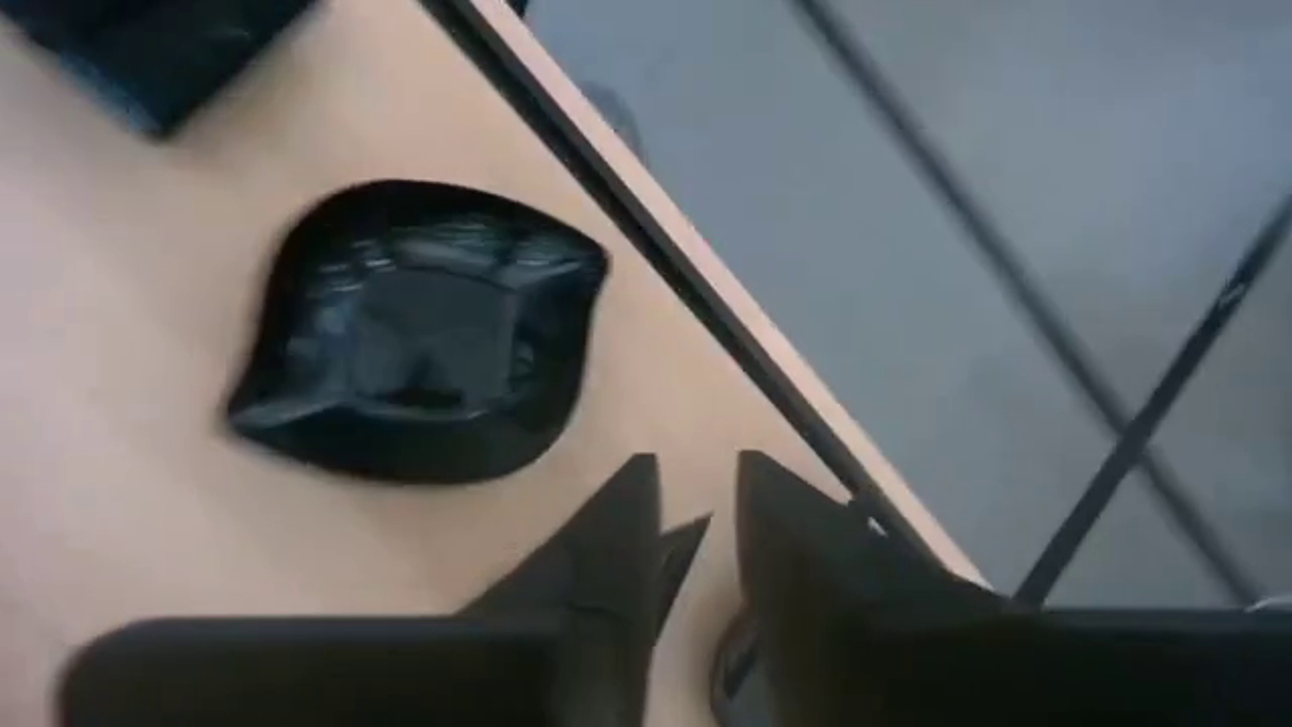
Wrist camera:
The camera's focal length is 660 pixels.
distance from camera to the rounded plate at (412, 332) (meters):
0.180
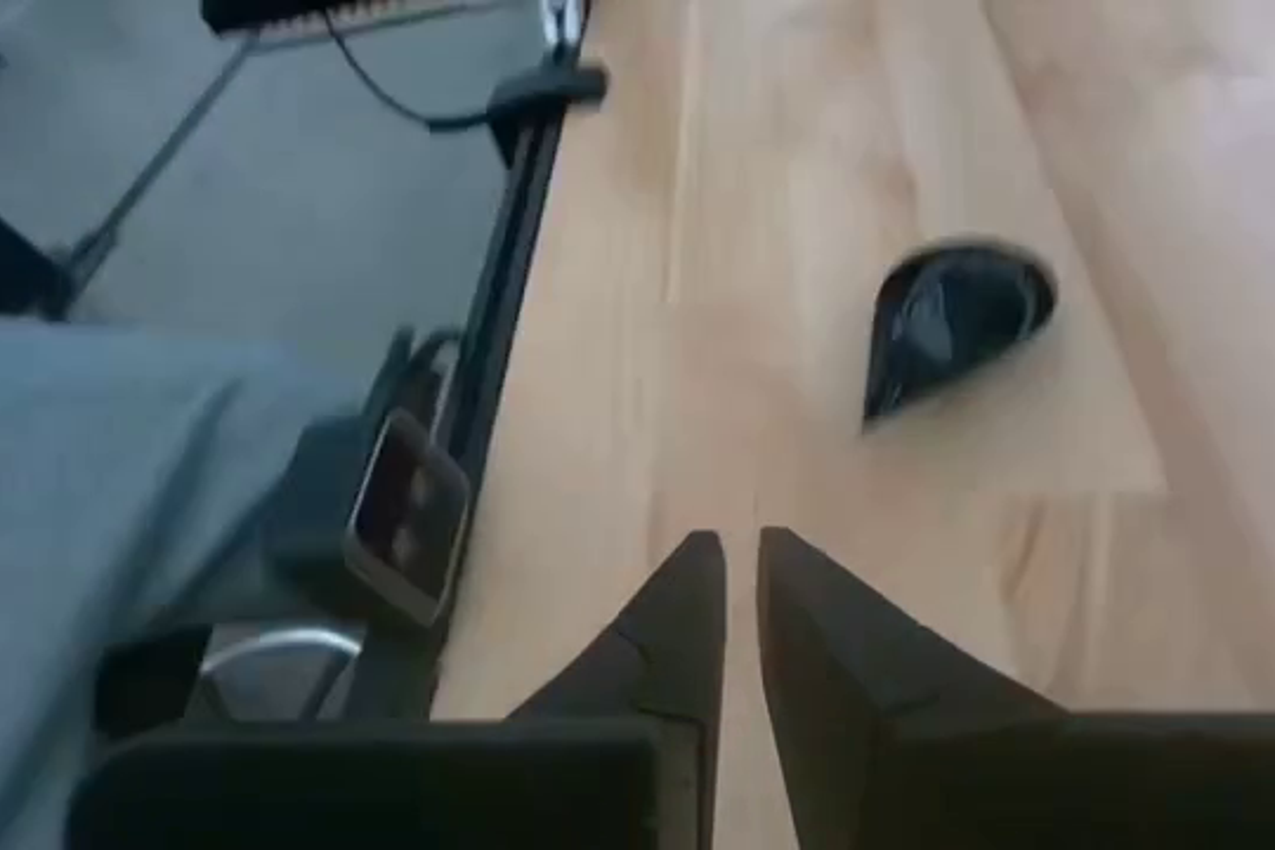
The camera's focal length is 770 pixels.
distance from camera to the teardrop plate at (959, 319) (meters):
0.233
